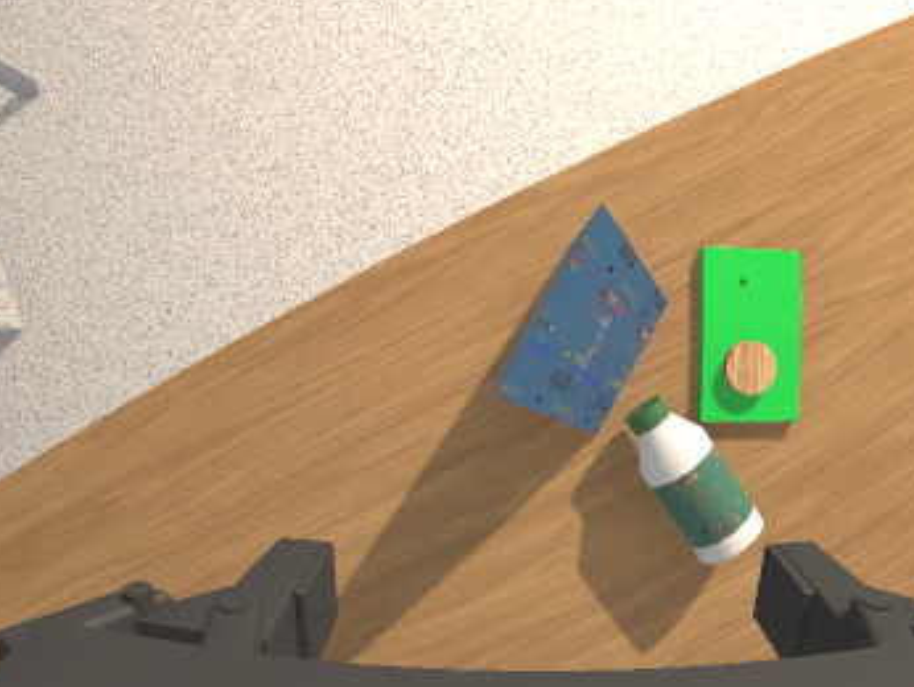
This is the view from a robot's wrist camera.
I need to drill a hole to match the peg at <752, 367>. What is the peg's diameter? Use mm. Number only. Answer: 39
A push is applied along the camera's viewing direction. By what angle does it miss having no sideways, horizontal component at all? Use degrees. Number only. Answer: 3
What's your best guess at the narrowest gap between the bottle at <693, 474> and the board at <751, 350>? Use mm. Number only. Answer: 9
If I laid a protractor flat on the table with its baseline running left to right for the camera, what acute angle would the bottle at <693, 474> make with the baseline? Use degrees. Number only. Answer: 55
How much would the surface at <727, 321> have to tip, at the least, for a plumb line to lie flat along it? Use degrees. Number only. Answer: 90
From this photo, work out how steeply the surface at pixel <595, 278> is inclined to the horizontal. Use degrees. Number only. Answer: 63
